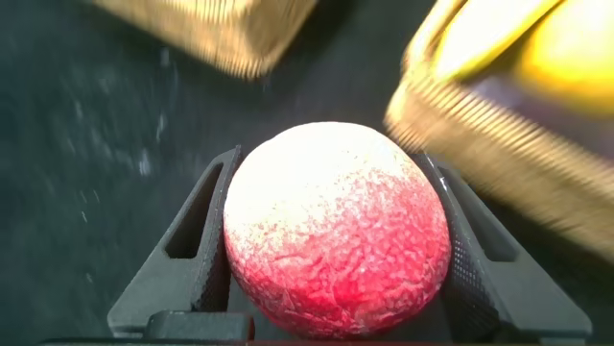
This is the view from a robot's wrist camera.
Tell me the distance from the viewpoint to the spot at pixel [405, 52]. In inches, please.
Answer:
9.1 inches.
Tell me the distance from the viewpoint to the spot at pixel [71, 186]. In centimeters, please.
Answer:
23.2 centimeters.
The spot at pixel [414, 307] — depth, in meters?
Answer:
0.080 meters.
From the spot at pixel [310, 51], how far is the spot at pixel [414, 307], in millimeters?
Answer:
207 millimeters.
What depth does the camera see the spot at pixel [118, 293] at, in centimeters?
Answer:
21.0 centimeters.
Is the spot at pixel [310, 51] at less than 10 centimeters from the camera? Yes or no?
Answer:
No.
